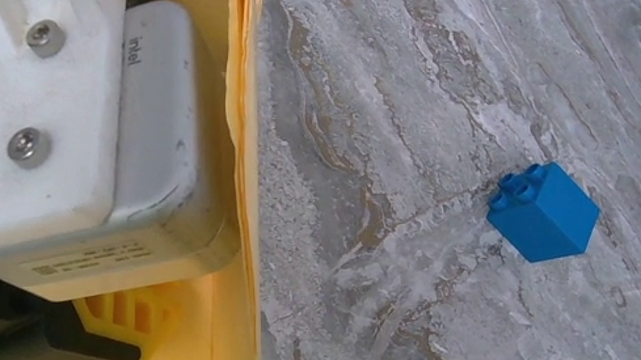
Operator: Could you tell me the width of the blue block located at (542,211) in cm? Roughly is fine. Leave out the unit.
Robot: 5
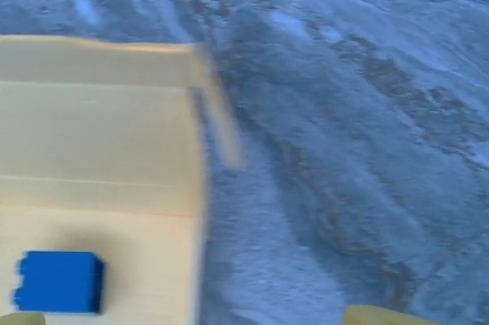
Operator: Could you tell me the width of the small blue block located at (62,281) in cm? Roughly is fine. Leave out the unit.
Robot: 3
